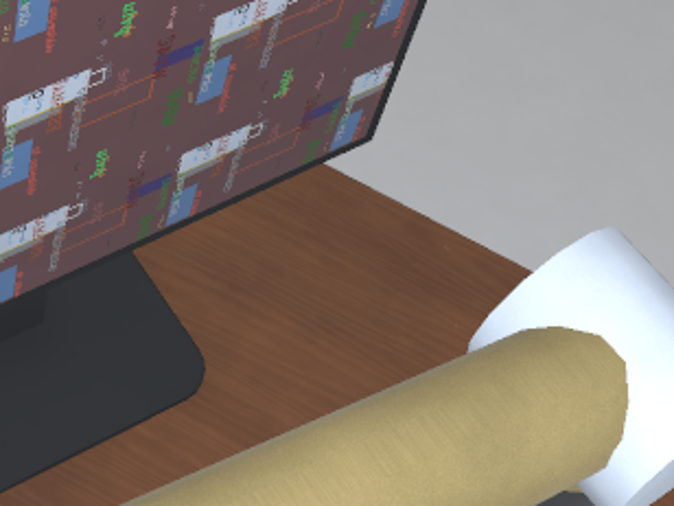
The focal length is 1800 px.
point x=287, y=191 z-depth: 1.28 metres.
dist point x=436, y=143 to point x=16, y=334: 1.17 metres.
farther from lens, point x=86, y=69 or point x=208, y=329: Point x=208, y=329.
